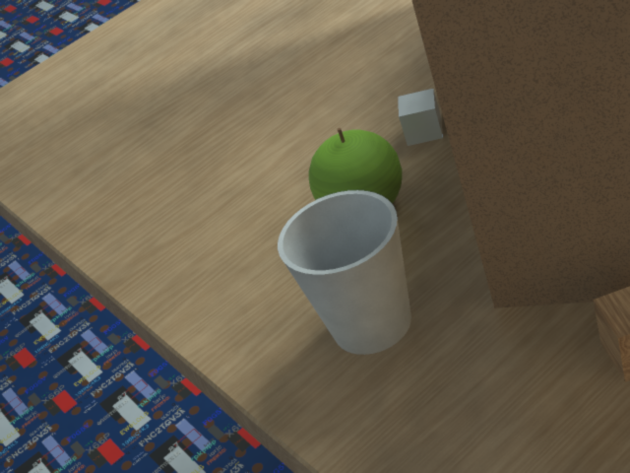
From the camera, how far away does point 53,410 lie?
1.932 meters

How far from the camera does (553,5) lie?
1.484ft

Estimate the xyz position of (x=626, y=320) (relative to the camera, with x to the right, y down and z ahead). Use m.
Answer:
(0.155, 0.042, 0.508)

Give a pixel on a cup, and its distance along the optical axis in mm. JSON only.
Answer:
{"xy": [358, 289], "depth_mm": 548}

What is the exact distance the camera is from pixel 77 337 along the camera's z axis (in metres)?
2.076

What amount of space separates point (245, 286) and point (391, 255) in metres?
0.150

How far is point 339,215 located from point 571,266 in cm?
13.4

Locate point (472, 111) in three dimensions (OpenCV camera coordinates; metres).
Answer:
(0.077, -0.061, 0.499)

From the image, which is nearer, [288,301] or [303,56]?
[288,301]

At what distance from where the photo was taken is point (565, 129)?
19.50 inches

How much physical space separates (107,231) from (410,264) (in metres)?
0.253

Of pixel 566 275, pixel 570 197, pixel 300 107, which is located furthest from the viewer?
pixel 300 107

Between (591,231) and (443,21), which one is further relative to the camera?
(591,231)

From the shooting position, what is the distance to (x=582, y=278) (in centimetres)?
55.9

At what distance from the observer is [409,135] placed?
72.8cm

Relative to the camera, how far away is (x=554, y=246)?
1.796 ft

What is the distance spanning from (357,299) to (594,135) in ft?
0.497

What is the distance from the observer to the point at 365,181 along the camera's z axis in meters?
0.647
